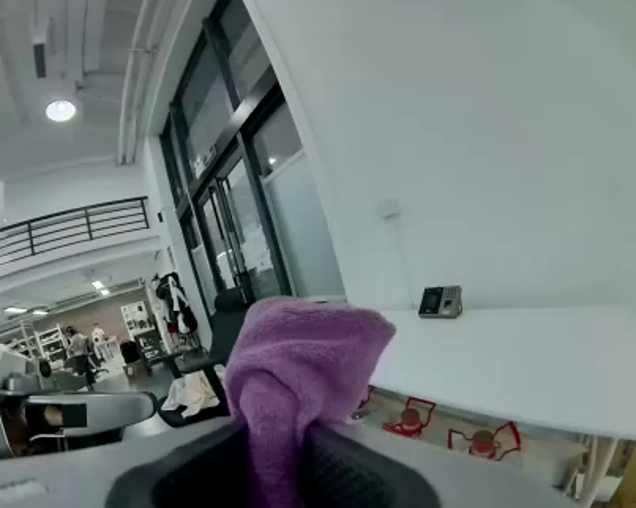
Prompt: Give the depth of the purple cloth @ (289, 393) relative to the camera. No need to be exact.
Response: 0.1 m

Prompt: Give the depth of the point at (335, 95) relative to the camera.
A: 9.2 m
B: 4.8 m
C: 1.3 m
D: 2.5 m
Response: C: 1.3 m

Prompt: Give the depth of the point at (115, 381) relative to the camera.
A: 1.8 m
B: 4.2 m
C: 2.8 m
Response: C: 2.8 m

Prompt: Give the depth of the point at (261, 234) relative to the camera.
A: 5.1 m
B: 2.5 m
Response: B: 2.5 m

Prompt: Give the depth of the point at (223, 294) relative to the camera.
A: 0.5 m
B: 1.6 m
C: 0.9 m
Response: B: 1.6 m

